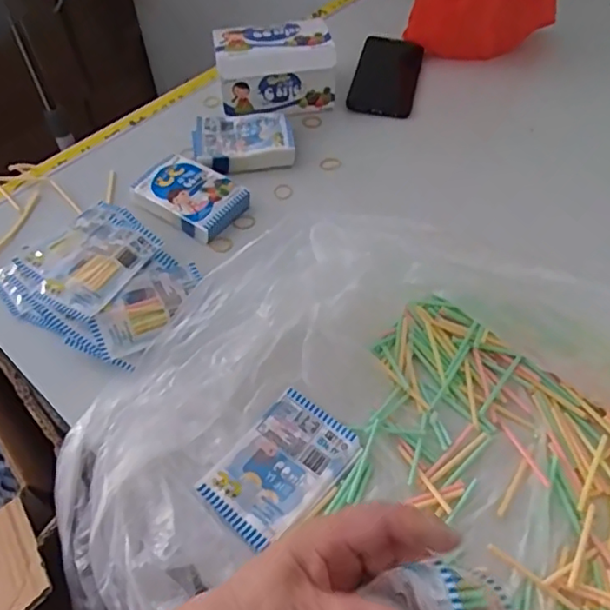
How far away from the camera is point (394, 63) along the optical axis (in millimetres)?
742

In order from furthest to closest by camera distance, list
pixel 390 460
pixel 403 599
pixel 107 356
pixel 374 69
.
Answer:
pixel 374 69, pixel 107 356, pixel 390 460, pixel 403 599

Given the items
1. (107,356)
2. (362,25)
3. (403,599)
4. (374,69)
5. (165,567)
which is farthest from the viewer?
(362,25)

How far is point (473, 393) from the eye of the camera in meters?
0.463

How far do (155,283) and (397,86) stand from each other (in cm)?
39.6

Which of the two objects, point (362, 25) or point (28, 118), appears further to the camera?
point (28, 118)

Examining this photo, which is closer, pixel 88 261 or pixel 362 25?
pixel 88 261

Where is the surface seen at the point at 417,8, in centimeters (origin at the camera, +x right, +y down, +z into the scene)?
(13.6, -35.8, 70.9)

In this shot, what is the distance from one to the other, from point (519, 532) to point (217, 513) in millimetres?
205

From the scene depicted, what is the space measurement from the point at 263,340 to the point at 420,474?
152 mm

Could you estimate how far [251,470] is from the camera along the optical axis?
427 millimetres

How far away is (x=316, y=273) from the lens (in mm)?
462

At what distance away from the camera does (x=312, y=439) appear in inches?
17.38

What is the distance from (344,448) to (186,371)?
13.3cm

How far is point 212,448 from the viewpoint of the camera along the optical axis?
43.4 cm

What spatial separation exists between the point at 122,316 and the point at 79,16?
1001 millimetres

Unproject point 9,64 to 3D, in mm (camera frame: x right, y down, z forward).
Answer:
(-584, -474, 1159)

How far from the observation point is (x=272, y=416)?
45.1cm

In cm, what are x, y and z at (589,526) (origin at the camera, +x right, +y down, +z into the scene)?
(19.2, 14.9, 39.6)

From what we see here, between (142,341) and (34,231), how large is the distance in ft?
0.623

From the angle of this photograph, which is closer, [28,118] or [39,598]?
[39,598]

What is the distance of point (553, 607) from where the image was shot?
374mm

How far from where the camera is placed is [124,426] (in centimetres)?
43.4
